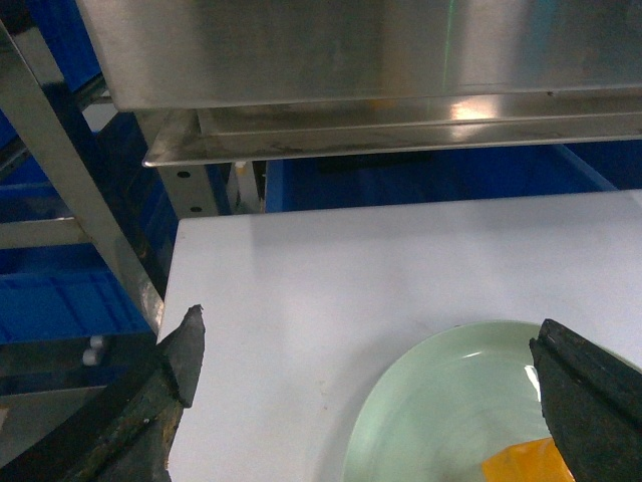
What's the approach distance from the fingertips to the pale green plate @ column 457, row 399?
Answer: 7.5cm
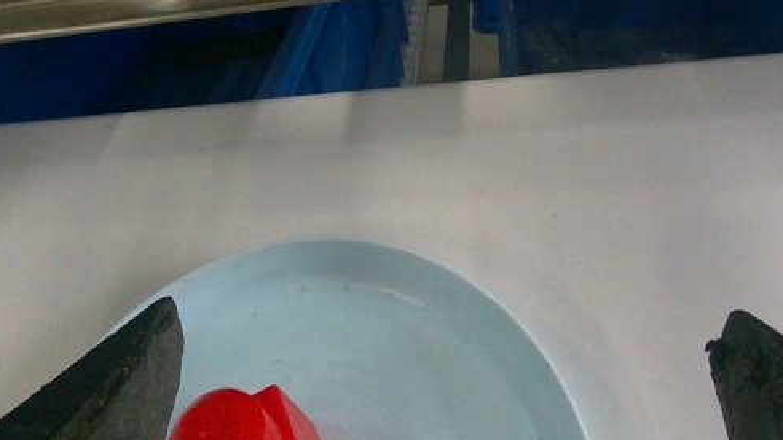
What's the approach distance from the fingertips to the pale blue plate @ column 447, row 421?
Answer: 6.4cm
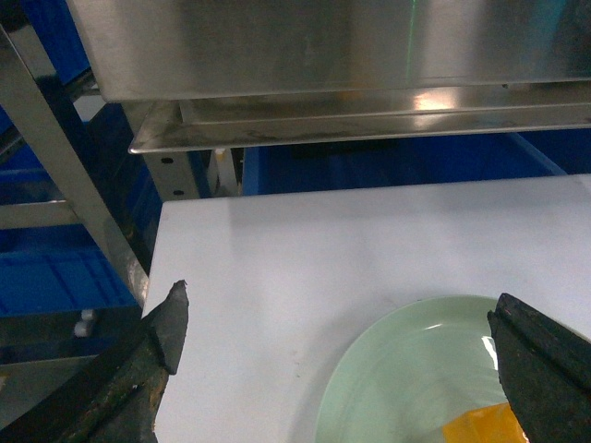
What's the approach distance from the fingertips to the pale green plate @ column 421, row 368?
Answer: 7.4cm
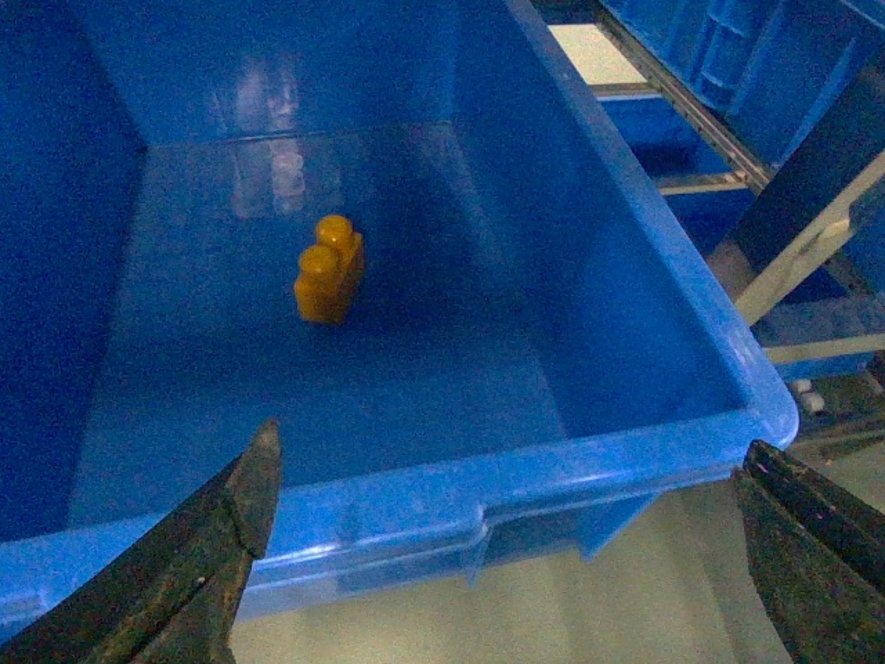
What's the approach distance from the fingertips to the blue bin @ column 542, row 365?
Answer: 26.7cm
